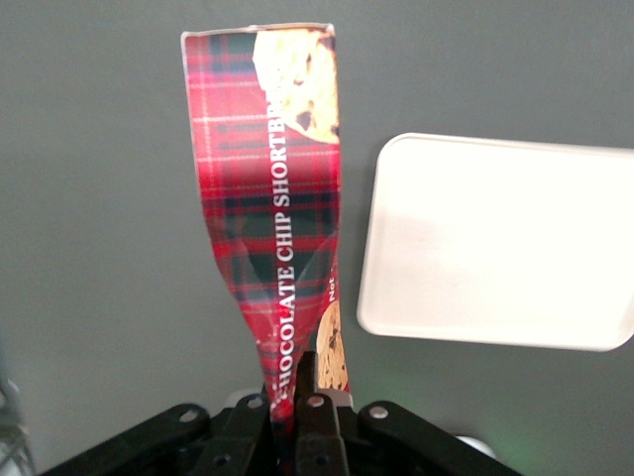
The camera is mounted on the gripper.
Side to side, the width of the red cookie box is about 1.3 inches.
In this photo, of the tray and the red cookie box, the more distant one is the tray.
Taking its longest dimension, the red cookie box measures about 4.2 inches.
